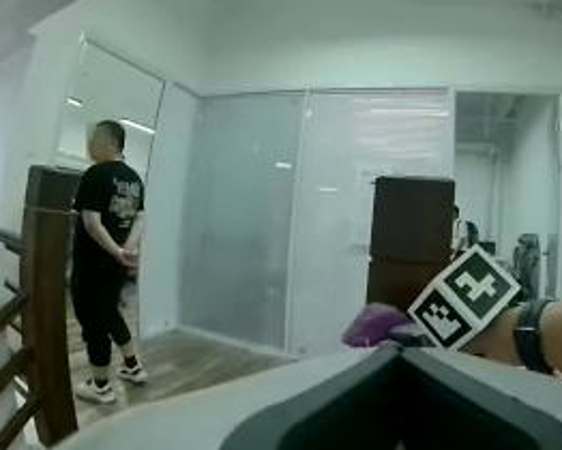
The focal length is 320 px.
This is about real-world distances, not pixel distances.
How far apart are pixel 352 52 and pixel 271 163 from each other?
1.221 meters

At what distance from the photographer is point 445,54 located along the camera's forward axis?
2.159 meters

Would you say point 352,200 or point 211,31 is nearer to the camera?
point 352,200

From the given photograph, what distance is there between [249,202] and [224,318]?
1.112 meters

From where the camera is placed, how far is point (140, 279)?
117.68 inches

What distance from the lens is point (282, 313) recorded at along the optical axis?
2869mm

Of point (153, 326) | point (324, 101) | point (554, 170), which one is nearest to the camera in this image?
point (554, 170)

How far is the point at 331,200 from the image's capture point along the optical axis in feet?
8.665

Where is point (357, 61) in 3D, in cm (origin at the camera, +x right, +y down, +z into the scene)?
(58.8, -141.2, 252.6)

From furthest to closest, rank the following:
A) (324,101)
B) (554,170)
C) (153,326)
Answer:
1. (153,326)
2. (324,101)
3. (554,170)

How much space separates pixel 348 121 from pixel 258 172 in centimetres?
93.4

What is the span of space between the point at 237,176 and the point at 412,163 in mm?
1607

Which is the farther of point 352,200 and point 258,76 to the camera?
point 258,76

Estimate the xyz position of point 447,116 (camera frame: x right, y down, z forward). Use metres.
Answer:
(1.241, -0.841, 2.167)

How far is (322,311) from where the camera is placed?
2.685 m

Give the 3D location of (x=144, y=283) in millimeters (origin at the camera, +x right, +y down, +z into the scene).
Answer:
(-1232, 530, 3023)

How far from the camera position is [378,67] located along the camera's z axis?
243.6 centimetres

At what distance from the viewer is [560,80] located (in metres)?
1.683

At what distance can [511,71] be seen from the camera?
1891mm

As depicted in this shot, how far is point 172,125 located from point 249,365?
223.6cm

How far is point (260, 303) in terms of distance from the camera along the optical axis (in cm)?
296.9

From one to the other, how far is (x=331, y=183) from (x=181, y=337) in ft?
6.570

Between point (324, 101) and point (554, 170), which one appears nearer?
point (554, 170)
